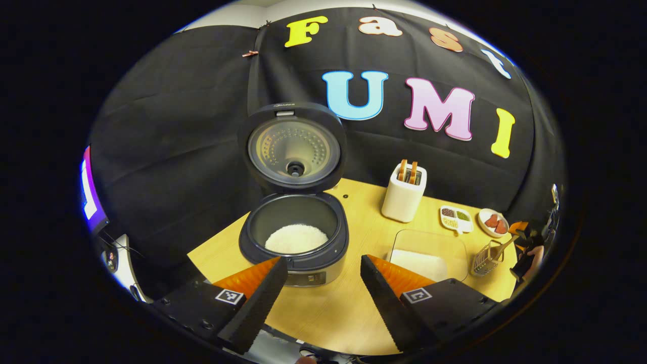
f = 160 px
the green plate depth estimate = green plate not visible
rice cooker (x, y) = x=294, y=238
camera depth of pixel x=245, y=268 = 34.0 centimeters
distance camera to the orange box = not in this picture
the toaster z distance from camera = 45.6 centimeters
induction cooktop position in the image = not visible
